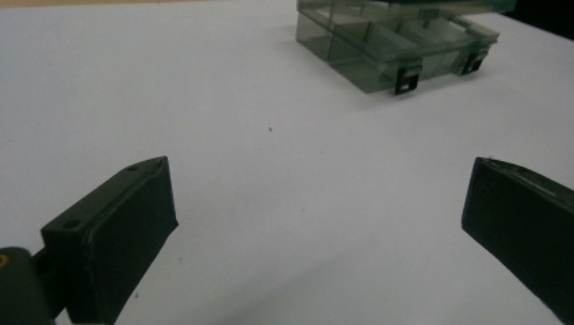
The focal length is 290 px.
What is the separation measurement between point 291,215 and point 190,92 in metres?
0.143

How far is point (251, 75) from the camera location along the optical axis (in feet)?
0.913

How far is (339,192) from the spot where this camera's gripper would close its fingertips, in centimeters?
8.2

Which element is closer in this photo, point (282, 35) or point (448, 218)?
point (448, 218)

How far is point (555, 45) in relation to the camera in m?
0.466

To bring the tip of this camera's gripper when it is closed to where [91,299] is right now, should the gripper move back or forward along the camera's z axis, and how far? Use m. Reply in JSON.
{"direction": "back", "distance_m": 0.054}

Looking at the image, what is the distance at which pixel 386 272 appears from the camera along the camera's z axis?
15.3 centimetres

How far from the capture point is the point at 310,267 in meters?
0.150

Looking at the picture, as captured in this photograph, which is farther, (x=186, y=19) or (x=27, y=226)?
(x=186, y=19)

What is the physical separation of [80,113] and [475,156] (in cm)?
30.3

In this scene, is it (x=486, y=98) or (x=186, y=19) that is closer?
(x=486, y=98)

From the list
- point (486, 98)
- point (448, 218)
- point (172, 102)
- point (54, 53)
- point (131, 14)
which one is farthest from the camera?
point (131, 14)

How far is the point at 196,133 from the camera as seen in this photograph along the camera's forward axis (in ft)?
0.689

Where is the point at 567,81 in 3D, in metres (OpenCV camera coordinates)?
(0.356, -0.102, 0.370)

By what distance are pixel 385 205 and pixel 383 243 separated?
1.12 inches

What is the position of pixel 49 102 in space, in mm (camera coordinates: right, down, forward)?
(-174, -44, 214)

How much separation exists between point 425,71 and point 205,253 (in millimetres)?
281

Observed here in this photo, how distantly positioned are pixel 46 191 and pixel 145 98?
9.9cm

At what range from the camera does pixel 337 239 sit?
0.536 ft

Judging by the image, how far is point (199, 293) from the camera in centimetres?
13.4

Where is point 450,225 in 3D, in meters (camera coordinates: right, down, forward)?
(0.101, 0.039, 0.181)

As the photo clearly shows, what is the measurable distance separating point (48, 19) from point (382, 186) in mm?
364

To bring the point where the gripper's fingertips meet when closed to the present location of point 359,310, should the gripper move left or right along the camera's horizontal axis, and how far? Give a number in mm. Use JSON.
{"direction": "right", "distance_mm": 24}

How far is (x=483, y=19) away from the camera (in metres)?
0.519

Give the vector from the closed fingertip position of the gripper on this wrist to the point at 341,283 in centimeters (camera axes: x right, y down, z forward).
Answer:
(1.8, 5.8, 3.4)

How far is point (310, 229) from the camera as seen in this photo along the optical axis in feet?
0.544

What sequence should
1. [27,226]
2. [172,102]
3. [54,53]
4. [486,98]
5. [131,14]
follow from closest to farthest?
[27,226] → [172,102] → [54,53] → [486,98] → [131,14]
